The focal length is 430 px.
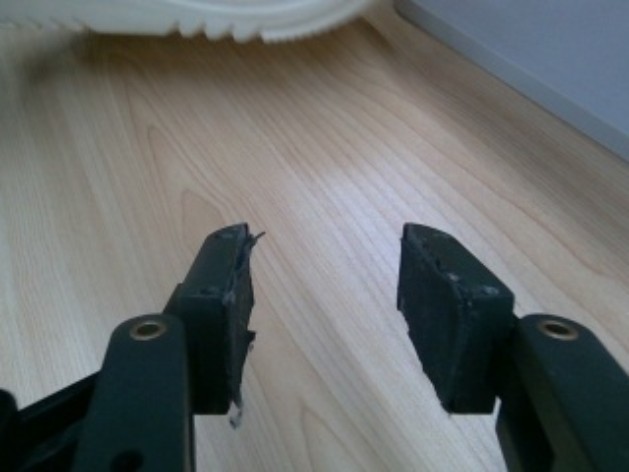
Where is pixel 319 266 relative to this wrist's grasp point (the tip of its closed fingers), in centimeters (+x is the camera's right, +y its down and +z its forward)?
(-0.1, 0.7, 8.3)

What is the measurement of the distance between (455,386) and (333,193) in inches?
5.63

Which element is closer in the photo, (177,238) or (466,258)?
(466,258)

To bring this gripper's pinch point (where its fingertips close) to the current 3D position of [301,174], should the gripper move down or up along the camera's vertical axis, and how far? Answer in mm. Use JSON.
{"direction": "up", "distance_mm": 38}

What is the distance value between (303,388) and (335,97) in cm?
15.8

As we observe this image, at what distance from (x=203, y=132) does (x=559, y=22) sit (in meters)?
0.203

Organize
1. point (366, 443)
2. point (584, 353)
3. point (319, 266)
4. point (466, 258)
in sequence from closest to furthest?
point (584, 353), point (466, 258), point (366, 443), point (319, 266)

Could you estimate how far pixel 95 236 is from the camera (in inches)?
8.79

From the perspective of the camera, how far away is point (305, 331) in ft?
0.597

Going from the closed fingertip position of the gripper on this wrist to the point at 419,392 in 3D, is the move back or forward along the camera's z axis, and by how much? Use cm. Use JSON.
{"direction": "forward", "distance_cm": 5.2}

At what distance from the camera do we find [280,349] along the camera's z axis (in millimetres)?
180

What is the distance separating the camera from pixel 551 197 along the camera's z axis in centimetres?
19.4

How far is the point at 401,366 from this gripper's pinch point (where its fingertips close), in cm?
7.9

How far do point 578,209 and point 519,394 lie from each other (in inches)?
5.88

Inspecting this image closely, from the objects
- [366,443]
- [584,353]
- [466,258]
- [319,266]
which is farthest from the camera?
[319,266]

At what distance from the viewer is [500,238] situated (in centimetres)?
18.9

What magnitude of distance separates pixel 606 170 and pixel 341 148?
0.398 feet

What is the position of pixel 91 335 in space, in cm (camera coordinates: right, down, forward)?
(-10.6, 4.7, 19.6)

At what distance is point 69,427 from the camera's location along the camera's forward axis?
0.062 metres

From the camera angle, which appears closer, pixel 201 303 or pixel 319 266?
pixel 201 303

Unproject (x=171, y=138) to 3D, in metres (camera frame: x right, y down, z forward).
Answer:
(-0.084, -0.058, 0.248)

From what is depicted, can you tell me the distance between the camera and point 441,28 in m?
0.247

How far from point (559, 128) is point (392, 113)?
80mm

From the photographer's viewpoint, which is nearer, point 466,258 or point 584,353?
point 584,353

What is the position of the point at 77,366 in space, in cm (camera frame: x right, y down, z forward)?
(-10.9, 6.0, 19.0)

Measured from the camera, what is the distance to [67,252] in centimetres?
22.1

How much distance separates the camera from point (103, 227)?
0.739 ft
